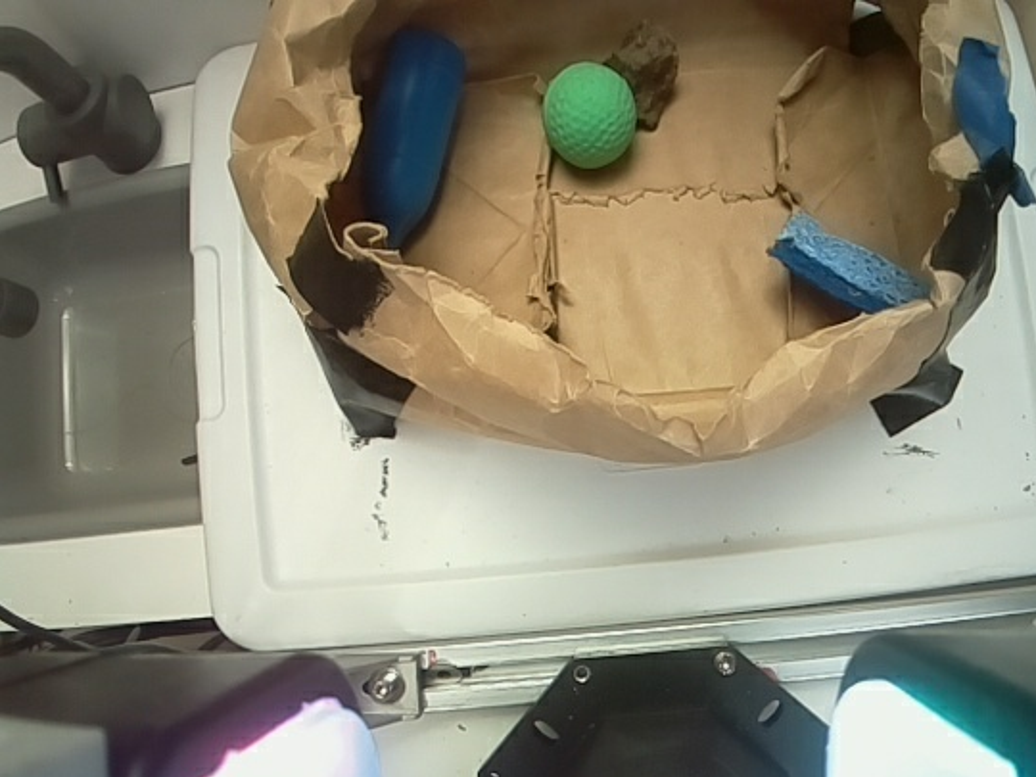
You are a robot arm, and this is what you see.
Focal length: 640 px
Q: What's the green ball seen at (591, 104)'s width?
A: 3.8 cm
Q: Quick one: depth of the green ball seen at (591, 104)?
A: 24.9 cm
Q: Estimate the distance from the camera to the blue sponge seen at (825, 259).
A: 23.4 cm
Q: Judging from the image, how far is the blue sponge seen at (825, 259) from the green ball seen at (591, 104)?
A: 11.2 cm
